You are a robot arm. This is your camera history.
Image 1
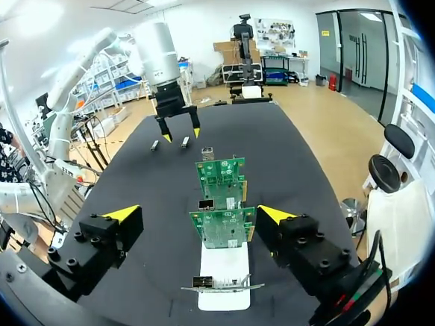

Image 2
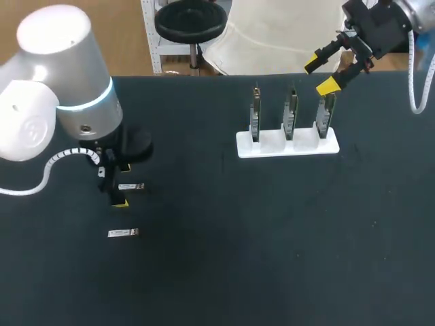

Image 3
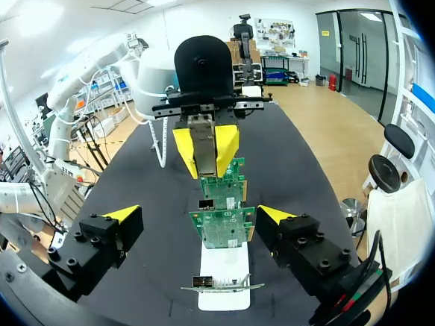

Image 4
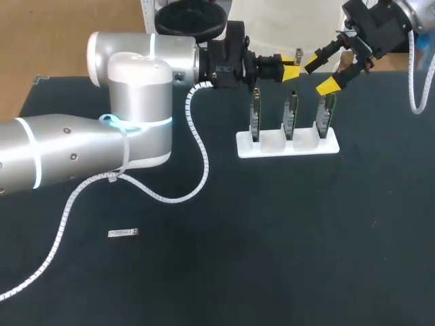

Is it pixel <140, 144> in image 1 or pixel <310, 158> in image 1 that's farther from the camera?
pixel <140, 144> in image 1
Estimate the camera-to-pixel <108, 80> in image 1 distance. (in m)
3.4 m
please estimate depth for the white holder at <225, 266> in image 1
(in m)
0.2 m
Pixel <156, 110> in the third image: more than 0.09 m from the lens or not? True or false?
true
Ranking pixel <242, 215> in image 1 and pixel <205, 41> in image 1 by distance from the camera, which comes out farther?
pixel <205, 41> in image 1
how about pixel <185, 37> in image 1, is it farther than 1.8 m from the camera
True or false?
true
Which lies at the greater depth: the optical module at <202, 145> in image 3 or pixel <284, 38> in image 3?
pixel <284, 38> in image 3
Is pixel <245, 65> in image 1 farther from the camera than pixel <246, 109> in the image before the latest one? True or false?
true
